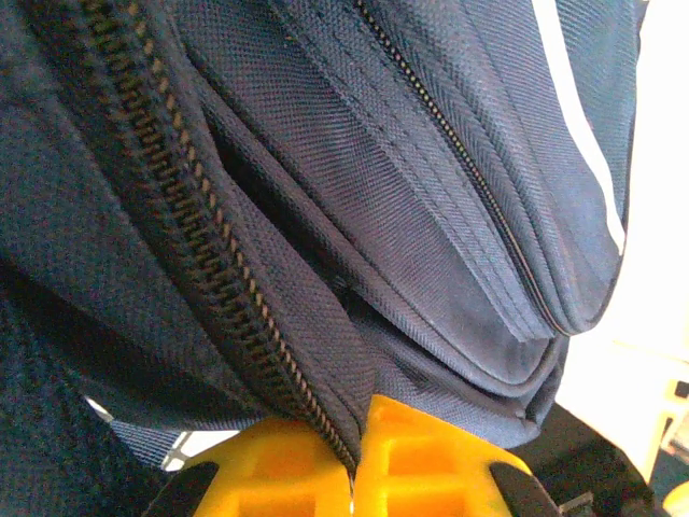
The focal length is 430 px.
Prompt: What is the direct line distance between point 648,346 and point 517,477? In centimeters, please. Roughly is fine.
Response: 95

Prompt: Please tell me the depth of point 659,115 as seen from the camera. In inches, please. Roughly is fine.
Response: 19

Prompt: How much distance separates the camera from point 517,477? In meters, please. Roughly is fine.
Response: 0.06

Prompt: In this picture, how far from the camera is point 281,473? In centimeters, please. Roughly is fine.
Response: 6

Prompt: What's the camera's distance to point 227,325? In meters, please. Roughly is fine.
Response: 0.07

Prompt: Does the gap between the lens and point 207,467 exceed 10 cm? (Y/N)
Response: N

